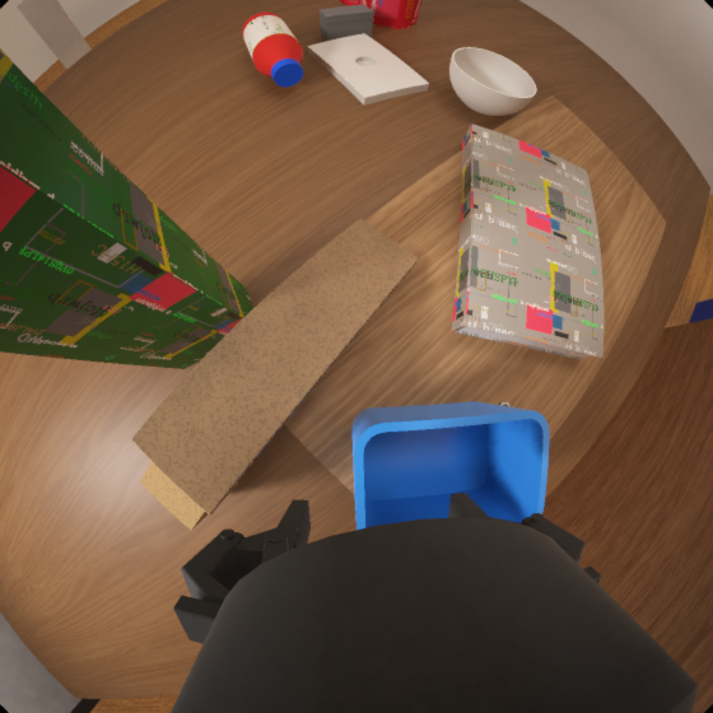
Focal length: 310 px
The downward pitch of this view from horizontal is 86°.
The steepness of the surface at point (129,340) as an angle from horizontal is 90°.
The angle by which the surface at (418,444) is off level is 0°.
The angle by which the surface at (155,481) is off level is 0°.
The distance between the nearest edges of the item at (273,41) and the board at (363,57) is 1.8 cm.
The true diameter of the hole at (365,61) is 2.3 cm.
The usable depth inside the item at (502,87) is 4.6 cm.
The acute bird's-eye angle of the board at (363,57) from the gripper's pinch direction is 62°.
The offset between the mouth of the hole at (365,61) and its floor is 0.7 cm.
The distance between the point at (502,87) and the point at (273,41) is 25.4 cm.
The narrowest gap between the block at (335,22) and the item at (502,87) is 13.1 cm.
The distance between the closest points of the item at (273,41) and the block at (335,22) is 4.5 cm.
